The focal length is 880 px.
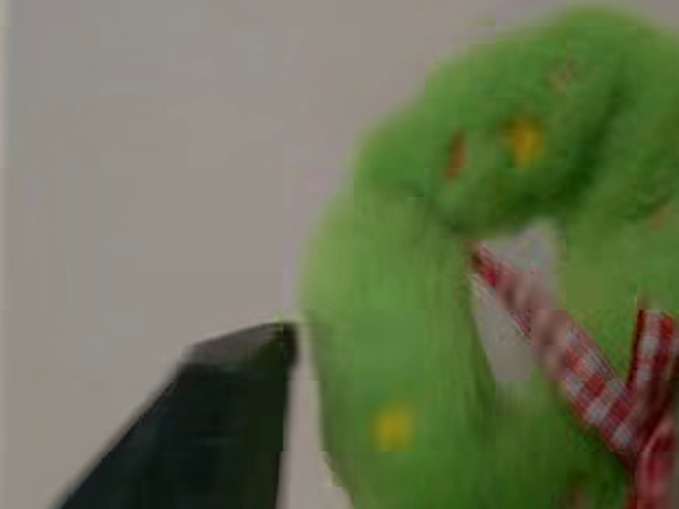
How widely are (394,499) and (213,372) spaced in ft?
0.093

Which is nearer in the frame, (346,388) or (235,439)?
(235,439)

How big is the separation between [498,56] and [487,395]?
0.043 meters

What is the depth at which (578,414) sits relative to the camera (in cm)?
10.0

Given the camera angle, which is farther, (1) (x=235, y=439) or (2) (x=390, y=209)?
(2) (x=390, y=209)

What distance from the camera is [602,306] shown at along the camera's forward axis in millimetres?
103

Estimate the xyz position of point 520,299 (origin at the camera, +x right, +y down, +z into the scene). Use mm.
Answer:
(22, 6, 106)

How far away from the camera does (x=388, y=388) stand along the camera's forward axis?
10.3cm

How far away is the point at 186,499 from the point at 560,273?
2.32 inches

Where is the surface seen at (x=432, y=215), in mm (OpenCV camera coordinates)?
(12, -5, 109)

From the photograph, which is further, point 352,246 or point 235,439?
point 352,246

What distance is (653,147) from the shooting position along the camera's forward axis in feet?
0.348

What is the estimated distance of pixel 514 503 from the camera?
99 mm

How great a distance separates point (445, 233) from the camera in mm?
108

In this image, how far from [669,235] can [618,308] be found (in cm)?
1.1

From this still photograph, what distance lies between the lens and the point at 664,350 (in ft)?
0.326

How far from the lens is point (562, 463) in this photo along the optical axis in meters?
0.100
